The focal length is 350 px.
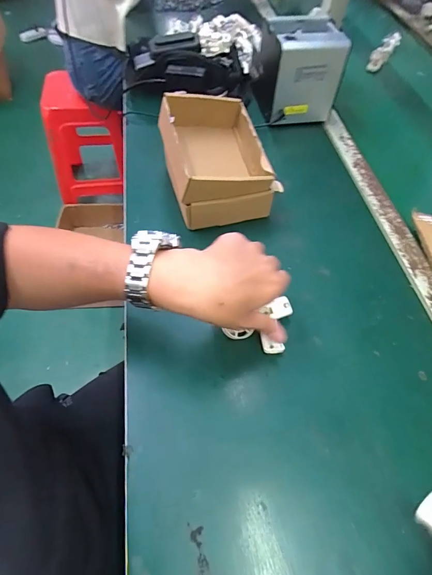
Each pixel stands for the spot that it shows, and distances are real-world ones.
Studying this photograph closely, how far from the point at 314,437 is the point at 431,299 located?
262mm

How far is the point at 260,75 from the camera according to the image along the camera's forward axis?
736 millimetres

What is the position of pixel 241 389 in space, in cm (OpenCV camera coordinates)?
(2.9, 12.0, 40.7)

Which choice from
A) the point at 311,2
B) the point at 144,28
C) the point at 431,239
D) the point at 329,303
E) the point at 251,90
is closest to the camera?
the point at 329,303

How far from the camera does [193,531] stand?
32.7 cm

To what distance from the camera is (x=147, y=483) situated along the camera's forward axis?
347mm

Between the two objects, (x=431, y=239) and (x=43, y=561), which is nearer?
(x=43, y=561)

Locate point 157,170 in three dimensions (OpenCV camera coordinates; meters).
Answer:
(-0.117, -0.234, 0.696)

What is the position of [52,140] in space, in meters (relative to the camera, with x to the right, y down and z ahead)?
(-0.635, -0.573, 1.352)

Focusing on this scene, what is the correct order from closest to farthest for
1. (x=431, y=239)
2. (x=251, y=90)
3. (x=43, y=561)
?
1. (x=43, y=561)
2. (x=431, y=239)
3. (x=251, y=90)

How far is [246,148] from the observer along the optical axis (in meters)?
0.540

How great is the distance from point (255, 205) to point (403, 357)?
0.289 metres

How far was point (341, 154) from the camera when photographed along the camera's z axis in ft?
2.207

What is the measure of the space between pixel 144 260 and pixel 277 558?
297 millimetres

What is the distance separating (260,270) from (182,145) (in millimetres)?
289

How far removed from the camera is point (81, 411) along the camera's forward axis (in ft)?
1.724

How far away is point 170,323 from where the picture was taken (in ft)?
1.411

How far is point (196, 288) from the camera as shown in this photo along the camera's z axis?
1.007 ft

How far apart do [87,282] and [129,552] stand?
25.1 centimetres

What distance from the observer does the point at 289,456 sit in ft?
1.208

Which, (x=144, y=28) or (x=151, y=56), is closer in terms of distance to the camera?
(x=151, y=56)

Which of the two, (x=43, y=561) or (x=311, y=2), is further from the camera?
(x=311, y=2)

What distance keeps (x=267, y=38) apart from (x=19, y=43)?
2327 mm
